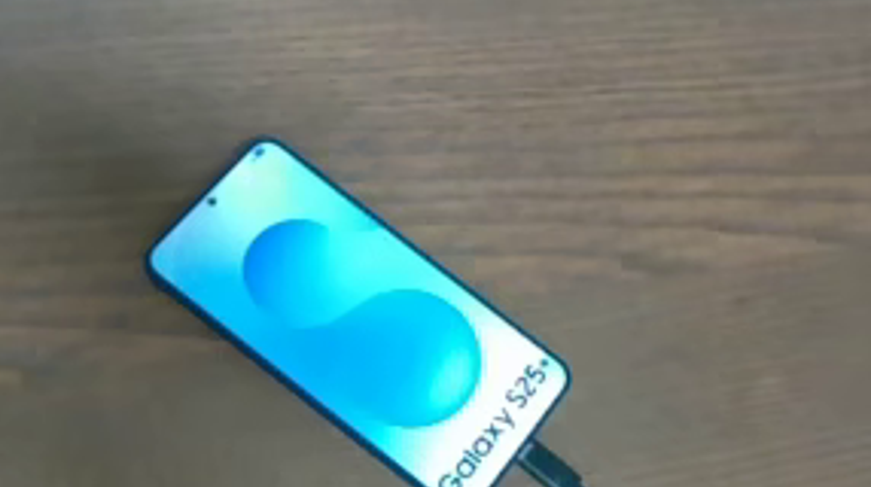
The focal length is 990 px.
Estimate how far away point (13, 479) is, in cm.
34.6
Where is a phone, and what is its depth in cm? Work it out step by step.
Location: (376, 333)
Opposite edges: (199, 198), (518, 446)
Span in pixels = √((518 − 199)² + (446 − 198)²) = 404 px
Real span ≈ 15.5 cm
Depth = focal length × real span / span in pixels = 990 × 15.5 / 404 = 38.0 cm
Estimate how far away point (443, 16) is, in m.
0.43
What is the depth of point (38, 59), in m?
0.40
